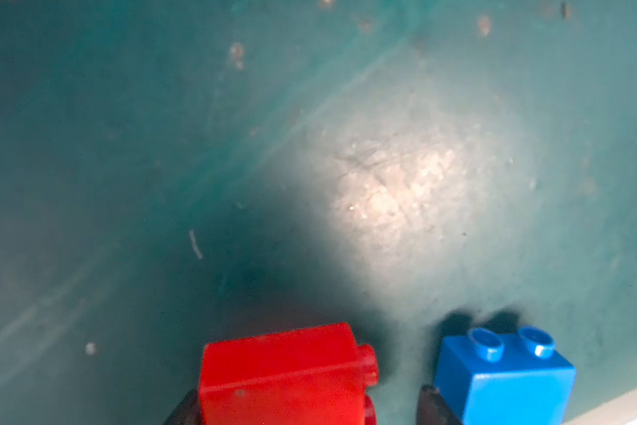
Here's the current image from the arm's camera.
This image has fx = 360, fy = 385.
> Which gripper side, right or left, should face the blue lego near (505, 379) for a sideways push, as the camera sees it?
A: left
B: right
B: right
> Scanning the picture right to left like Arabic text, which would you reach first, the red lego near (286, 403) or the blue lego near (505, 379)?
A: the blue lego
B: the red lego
A: the blue lego
